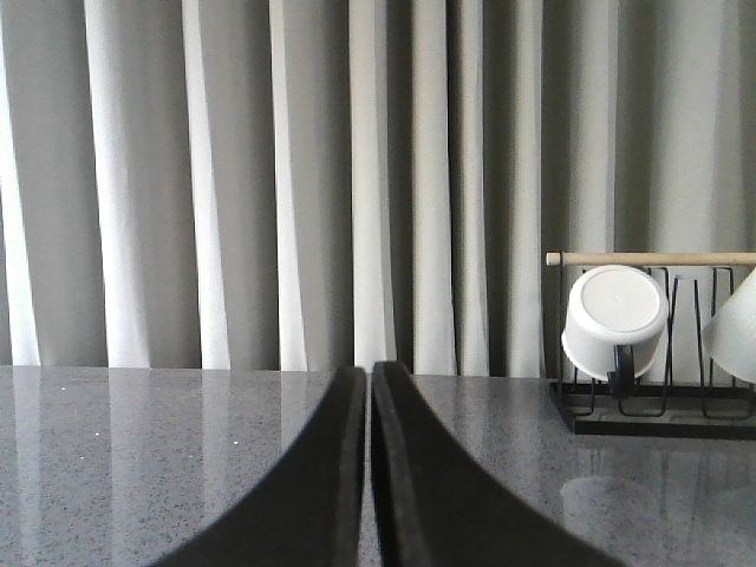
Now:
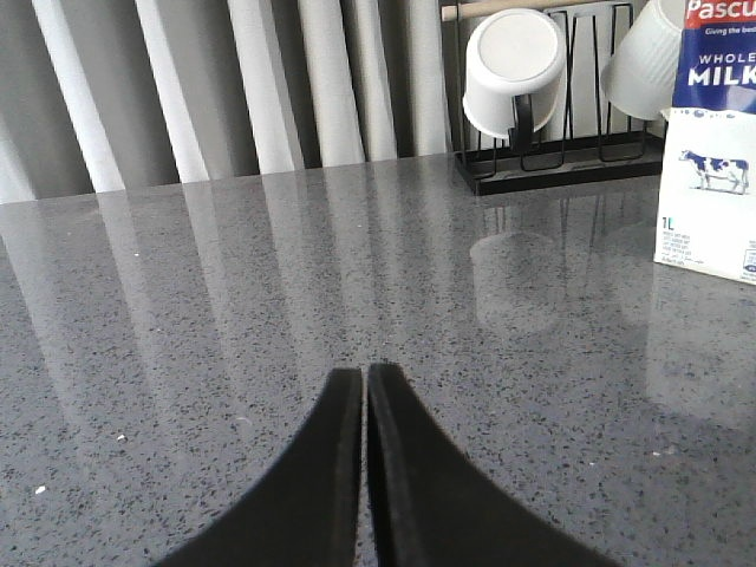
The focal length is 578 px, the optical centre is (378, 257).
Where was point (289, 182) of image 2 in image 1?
hidden
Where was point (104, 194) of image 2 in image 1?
[209, 371]
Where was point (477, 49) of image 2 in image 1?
[580, 296]
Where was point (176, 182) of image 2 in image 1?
[276, 369]
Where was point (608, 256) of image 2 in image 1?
[718, 531]
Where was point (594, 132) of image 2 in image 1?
[696, 381]
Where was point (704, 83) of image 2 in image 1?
out of view
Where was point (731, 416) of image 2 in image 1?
out of view
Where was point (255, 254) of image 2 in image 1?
hidden
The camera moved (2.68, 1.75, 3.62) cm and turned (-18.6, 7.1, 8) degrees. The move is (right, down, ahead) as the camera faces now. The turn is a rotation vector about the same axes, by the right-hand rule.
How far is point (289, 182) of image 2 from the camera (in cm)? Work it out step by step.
Match in image 1: hidden, so can't triangulate
Depth ≈ 72.0 cm
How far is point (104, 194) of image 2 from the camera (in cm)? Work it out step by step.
Match in image 1: (209, 371)
Lens distortion: small
Corrected for the turn = (209, 371) rotated by (18.6, -7.1, -8) degrees = (136, 211)
Shift in x = 136 - 104 = 32 px
Pixels from centre = 136 - 378 = -242 px
Depth = (focal length · move right - pixels from centre · move ahead) / shift = (578 · 2.68 - (-242) · 3.62) / 32 = (1549.04 - (-876.04)) / 32 = 2425.08 / 32 = 75.8 cm
